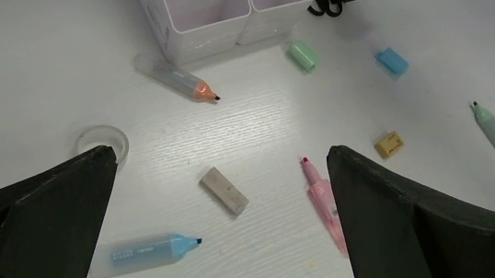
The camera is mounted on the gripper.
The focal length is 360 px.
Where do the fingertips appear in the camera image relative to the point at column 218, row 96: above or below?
Below
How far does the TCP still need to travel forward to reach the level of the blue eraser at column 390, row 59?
About 294 mm
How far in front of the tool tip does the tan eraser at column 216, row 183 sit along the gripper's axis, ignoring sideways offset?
About 99 mm
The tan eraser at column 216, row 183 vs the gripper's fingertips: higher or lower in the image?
Lower
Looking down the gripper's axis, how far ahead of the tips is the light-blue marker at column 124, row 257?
About 22 mm
